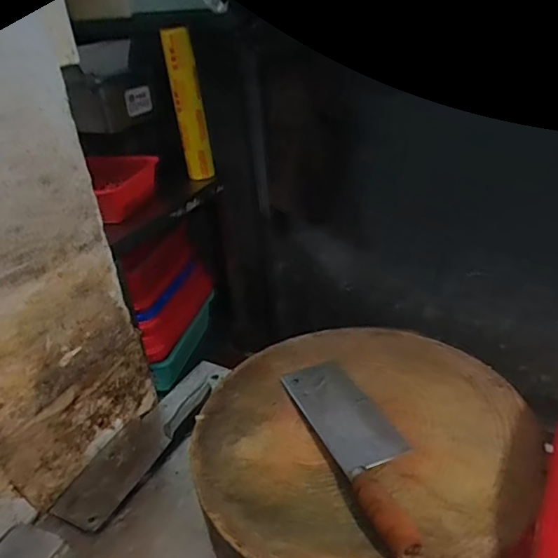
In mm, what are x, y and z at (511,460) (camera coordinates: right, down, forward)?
(265, 207, 612)

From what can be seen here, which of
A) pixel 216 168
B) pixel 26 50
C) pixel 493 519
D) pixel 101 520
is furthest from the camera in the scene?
pixel 216 168

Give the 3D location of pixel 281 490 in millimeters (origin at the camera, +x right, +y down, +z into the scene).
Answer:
(3, 240, 610)

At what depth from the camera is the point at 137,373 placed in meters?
0.869

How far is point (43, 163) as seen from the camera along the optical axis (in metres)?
0.680

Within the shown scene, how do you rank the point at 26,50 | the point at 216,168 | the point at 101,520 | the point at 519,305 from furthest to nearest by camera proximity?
the point at 216,168
the point at 519,305
the point at 101,520
the point at 26,50

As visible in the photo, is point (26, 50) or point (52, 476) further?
point (52, 476)

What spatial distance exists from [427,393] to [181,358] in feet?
4.426

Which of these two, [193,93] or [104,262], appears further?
[193,93]

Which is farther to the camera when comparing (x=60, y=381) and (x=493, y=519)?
(x=60, y=381)

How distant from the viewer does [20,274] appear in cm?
66.9

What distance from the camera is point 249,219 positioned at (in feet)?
6.988

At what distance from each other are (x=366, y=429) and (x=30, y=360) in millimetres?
441

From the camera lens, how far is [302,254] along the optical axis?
6.969ft

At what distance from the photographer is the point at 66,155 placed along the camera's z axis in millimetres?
701

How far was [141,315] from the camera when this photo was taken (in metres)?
1.796

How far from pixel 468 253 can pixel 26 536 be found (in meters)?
1.405

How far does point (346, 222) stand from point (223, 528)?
1349mm

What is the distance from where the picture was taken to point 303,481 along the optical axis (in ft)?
2.027

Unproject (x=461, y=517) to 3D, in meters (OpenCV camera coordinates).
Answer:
(0.189, 0.247, 0.554)

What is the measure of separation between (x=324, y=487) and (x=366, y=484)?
5.9 centimetres

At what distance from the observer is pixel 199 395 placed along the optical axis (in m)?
0.912

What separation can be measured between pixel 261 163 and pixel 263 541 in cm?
146.0
